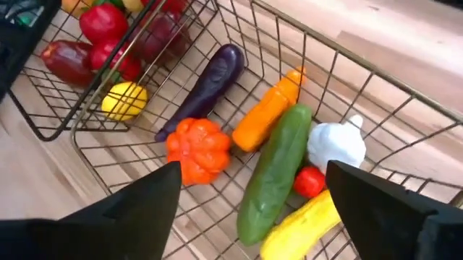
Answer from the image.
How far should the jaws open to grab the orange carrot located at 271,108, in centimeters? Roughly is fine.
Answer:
3 centimeters
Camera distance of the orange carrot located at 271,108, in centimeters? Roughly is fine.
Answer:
27 centimeters
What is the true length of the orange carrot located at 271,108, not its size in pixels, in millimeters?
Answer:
125 millimeters
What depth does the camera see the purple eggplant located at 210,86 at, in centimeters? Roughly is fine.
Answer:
30 centimeters
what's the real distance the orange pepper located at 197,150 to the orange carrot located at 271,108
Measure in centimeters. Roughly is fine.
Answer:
10 centimeters
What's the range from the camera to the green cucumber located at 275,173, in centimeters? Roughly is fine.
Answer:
25 centimeters
